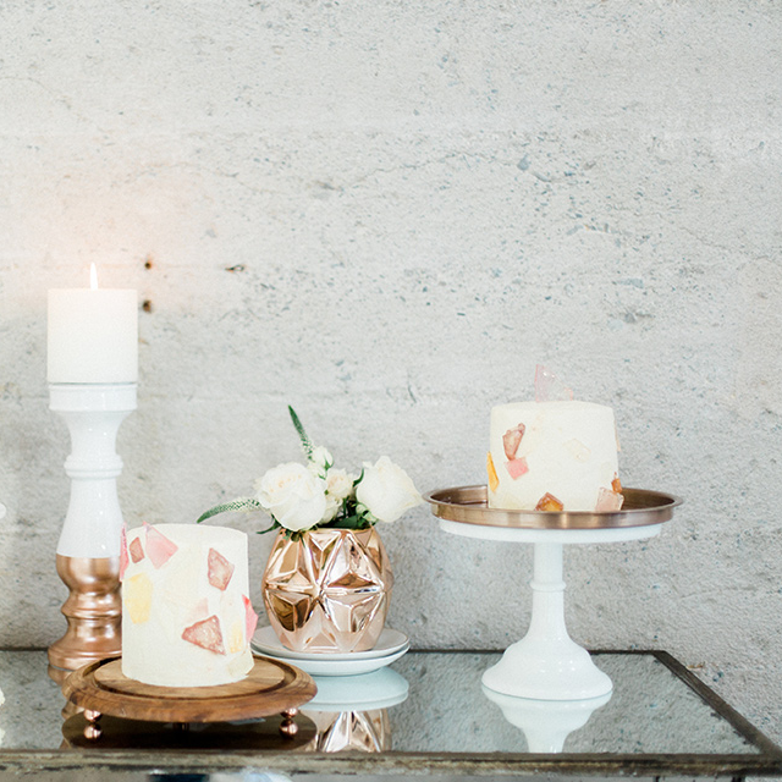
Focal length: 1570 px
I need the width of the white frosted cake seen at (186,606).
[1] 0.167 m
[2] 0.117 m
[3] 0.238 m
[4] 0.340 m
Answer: 2
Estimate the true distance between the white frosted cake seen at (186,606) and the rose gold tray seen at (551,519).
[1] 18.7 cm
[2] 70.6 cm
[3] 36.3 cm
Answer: 3
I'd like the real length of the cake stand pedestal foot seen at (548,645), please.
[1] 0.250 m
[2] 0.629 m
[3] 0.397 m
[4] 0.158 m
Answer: 4
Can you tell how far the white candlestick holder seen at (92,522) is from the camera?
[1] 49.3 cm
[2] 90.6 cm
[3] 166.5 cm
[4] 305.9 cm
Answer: 3
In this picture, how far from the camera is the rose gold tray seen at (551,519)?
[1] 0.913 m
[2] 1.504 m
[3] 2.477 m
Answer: 2
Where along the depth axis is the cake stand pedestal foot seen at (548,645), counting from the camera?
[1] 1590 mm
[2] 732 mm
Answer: 1
